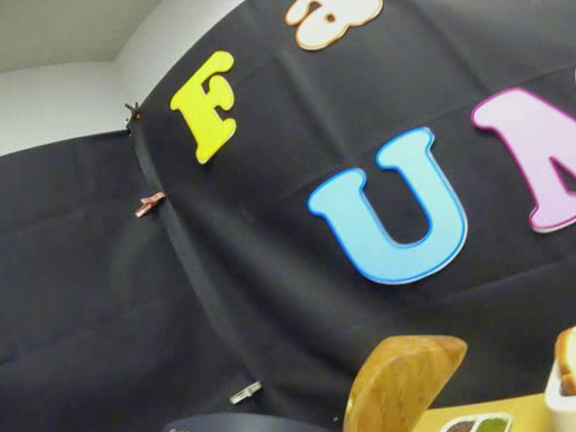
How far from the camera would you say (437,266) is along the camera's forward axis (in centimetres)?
66.4

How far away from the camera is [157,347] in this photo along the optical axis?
0.991 m

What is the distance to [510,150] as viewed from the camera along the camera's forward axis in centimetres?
58.2

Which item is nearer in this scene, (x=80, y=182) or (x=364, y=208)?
(x=364, y=208)

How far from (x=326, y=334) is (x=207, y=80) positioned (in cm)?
84.2

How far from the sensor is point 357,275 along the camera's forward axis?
759 millimetres

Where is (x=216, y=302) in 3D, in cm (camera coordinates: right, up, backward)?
(-21.2, -26.8, -99.3)

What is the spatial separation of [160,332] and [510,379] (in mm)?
980

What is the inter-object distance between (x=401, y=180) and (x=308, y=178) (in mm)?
205

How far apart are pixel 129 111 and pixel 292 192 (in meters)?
0.935

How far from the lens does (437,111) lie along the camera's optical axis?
65.1 centimetres

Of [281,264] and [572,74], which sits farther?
[281,264]

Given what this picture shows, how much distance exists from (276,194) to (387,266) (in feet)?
1.048

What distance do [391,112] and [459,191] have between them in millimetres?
229

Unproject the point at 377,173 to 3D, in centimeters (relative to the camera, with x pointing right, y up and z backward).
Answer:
(17.6, 10.2, -71.6)

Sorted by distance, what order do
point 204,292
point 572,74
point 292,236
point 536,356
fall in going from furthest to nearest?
point 204,292
point 292,236
point 536,356
point 572,74

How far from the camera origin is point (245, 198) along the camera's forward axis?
91.6 cm

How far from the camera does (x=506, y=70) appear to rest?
0.564 metres

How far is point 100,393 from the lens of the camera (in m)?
0.844

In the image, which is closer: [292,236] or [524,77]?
[524,77]

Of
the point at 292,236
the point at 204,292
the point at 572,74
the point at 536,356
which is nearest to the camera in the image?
the point at 572,74

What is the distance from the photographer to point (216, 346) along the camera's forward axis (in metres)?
0.970

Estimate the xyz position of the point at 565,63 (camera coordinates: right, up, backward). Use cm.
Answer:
(48.1, 38.4, -48.4)
